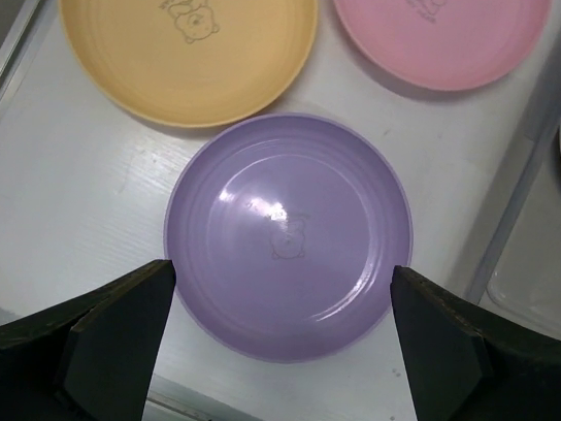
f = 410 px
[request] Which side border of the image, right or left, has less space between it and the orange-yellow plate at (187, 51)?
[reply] Left.
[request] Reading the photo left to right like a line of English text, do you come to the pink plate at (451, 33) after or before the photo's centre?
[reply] After.
